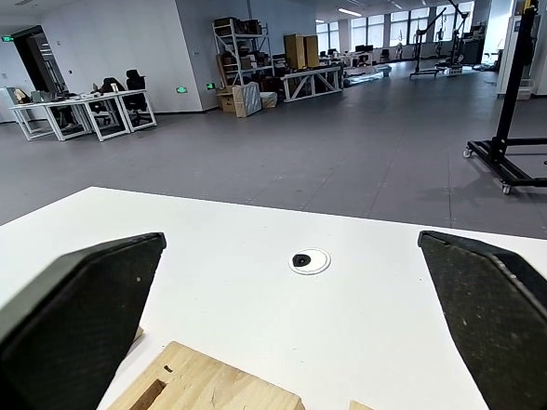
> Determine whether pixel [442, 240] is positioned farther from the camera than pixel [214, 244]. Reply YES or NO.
NO
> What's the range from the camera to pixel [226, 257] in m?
approximately 0.425 meters
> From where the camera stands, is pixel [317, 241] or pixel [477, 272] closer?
pixel [477, 272]
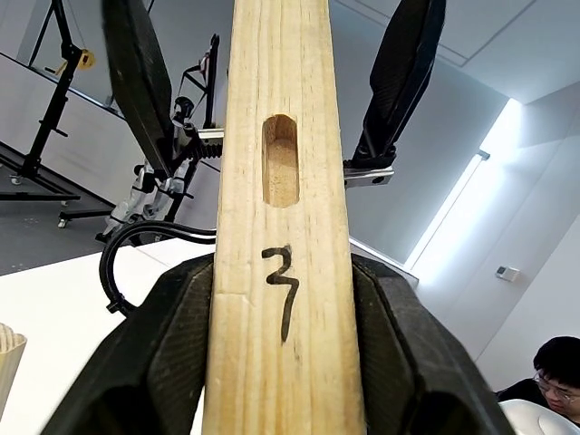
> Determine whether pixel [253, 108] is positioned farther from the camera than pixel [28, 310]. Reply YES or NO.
NO
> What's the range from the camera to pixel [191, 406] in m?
approximately 0.066 meters
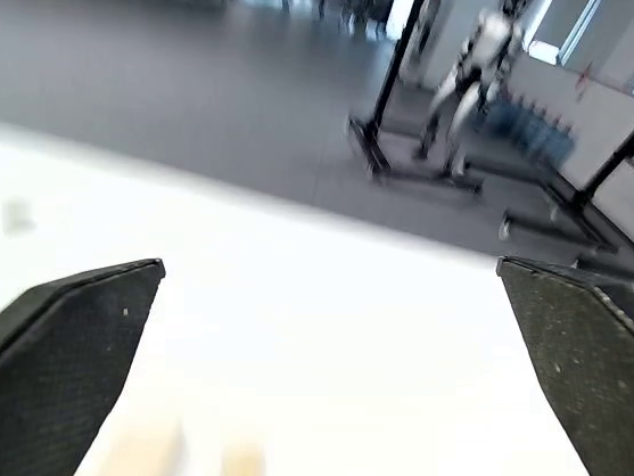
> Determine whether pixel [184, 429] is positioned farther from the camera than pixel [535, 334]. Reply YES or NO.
YES
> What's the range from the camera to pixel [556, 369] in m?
approximately 0.072 meters
